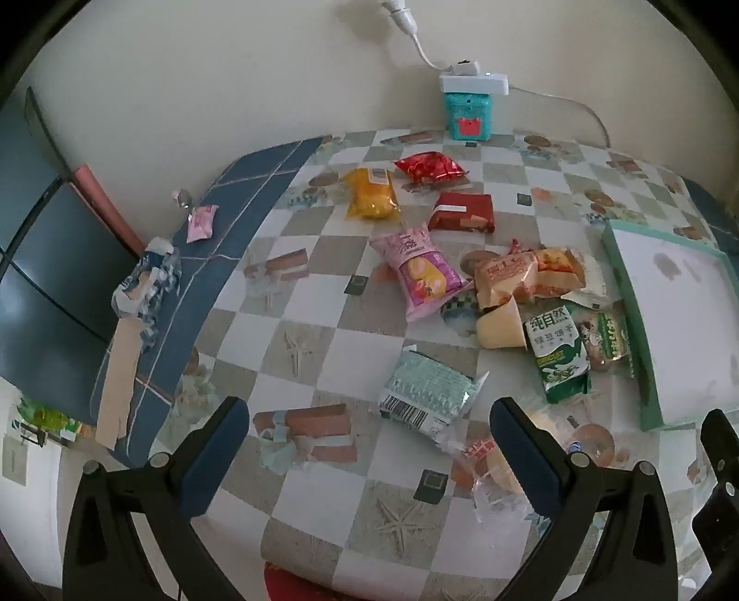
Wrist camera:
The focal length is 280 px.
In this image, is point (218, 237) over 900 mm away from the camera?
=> nope
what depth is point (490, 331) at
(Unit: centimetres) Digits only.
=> 20.3
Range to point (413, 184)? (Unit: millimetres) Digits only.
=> 356
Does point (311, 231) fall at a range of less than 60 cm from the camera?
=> yep
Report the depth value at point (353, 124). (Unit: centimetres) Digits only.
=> 48.9
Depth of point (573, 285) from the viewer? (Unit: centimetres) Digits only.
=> 18.3
